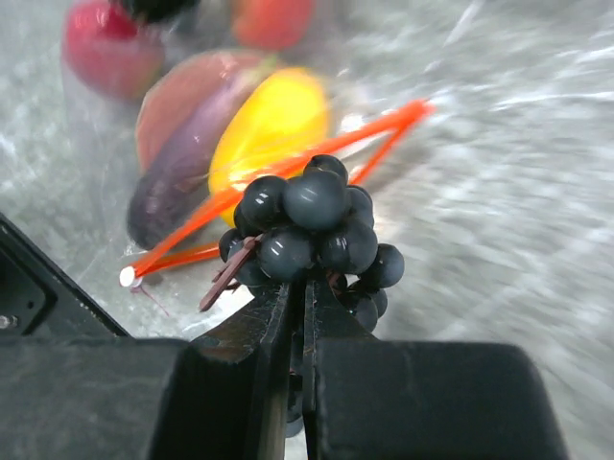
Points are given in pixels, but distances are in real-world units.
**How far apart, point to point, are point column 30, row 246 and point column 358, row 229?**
roughly 33.6 cm

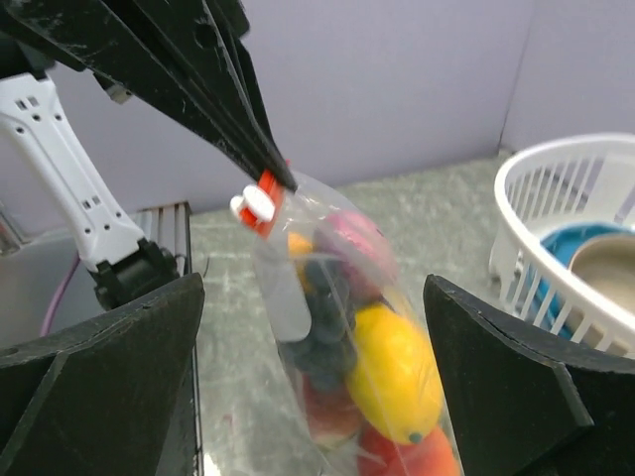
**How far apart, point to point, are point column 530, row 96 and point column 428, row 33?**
roughly 27.5 cm

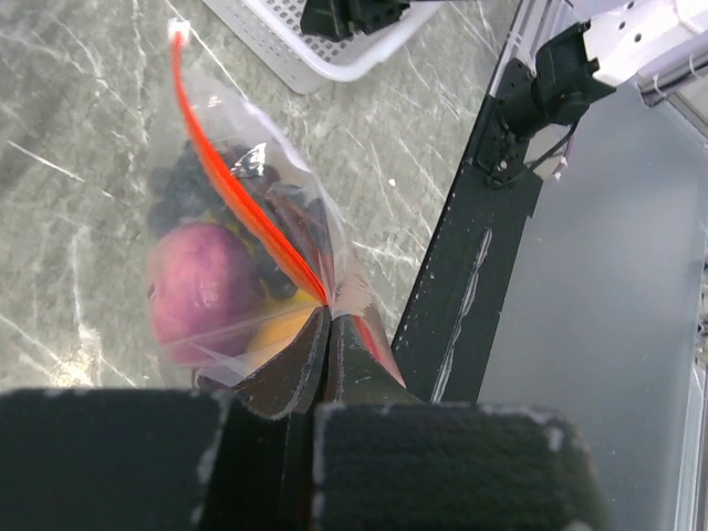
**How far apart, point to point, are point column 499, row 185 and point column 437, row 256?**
roughly 14.2 cm

